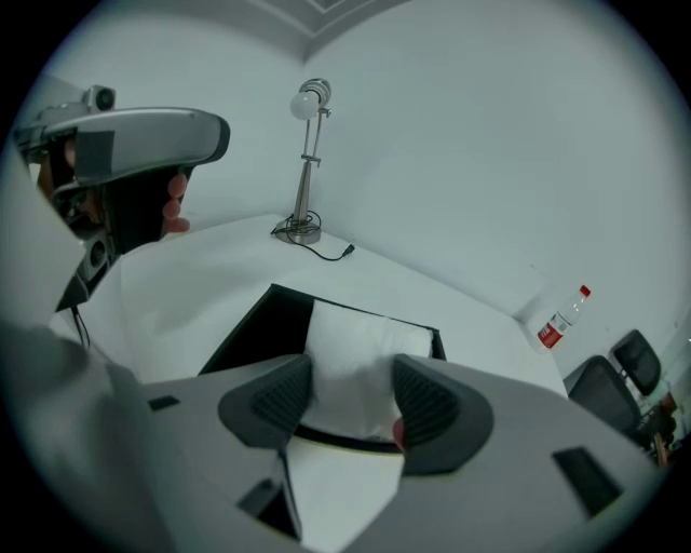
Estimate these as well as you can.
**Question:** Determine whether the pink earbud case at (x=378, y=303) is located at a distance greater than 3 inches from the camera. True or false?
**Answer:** This image doesn't seem to have a pink earbud case in it.

**Question:** Where in the image do you see a black box, and how far from the camera (in inches)?
**Answer:** (x=251, y=329), 5.8 inches

